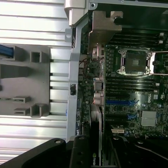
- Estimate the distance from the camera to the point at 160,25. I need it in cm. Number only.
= 33.3
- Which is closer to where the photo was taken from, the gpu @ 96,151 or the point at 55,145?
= point at 55,145
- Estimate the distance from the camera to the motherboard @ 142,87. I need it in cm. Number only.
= 38.5
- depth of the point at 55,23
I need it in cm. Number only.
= 40.0
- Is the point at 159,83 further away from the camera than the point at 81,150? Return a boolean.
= True
